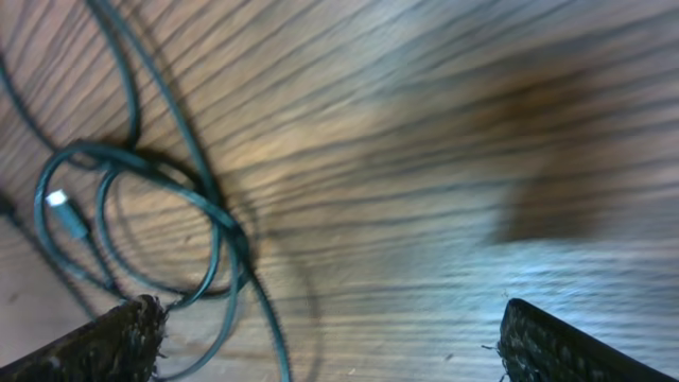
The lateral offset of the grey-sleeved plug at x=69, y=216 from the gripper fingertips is 0.159 m left.
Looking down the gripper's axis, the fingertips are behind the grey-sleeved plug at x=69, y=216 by 0.104 m.
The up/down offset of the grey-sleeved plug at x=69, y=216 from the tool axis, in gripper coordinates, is 0.028 m down.
